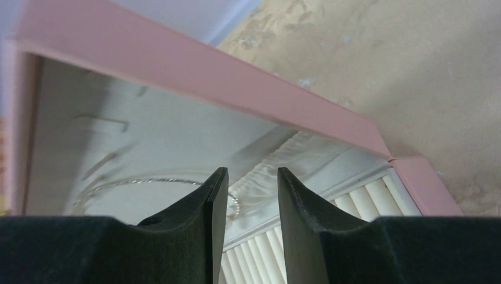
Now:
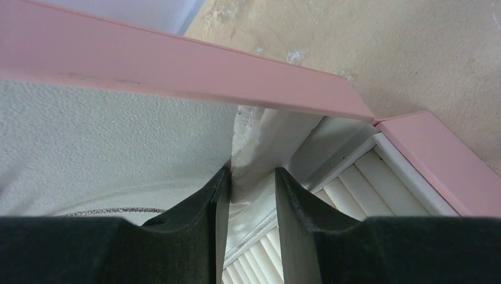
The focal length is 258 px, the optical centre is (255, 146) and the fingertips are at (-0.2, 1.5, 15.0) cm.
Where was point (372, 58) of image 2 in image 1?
[365, 91]
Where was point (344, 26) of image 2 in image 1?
[346, 64]
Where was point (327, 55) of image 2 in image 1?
[331, 85]
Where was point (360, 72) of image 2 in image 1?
[355, 100]
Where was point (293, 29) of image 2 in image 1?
[306, 62]
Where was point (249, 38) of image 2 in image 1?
[268, 64]
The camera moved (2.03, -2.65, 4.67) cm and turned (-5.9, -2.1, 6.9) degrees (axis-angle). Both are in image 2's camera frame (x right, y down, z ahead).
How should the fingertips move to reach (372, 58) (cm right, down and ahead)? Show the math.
Same point in image 1: (365, 91)
Lens distortion: small, but the parallax is too slight for a reliable depth
Depth by eye ≈ 18.6 cm
Right of the camera = (x - centre x) × depth / focal length = (372 - 255) × 18.6 / 258 = 8.4 cm
Down from the camera = (y - centre y) × depth / focal length = (58 - 146) × 18.6 / 258 = -6.3 cm
From the fingertips = (right, down, depth) - fingertips = (8.4, -6.3, 18.6) - (-0.2, 1.5, 15.0) = (8.6, -7.8, 3.6) cm
Would closing now pinch that exact spot? no
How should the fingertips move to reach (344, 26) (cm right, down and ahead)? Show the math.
Same point in image 1: (346, 64)
Lens distortion: small
Corrected for the turn = (346, 64) rotated by (5.9, 2.1, -6.9) degrees = (348, 21)
Parallax in y = 21 - 26 = -5 px, too small to triangulate
Depth by eye ≈ 19.7 cm
Right of the camera ≈ 6.9 cm
Down from the camera ≈ -9.3 cm
From the fingertips = (right, down, depth) - fingertips = (6.9, -9.3, 19.7) - (-0.2, 1.5, 15.0) = (7.1, -10.8, 4.7) cm
Would closing now pinch that exact spot? no
